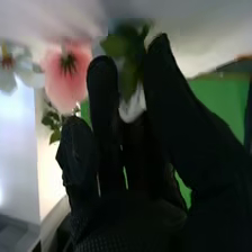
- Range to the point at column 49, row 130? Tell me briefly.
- Close to 2.73 m.
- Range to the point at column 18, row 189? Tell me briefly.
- Close to 2.55 m.
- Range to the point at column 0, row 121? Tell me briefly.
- Close to 2.44 m.
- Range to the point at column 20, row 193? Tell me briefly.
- Close to 2.55 m.
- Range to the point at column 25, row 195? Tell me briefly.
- Close to 2.55 m.
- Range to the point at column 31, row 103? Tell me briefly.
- Close to 2.39 m.
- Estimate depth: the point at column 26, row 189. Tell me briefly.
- 2.53 m, roughly.
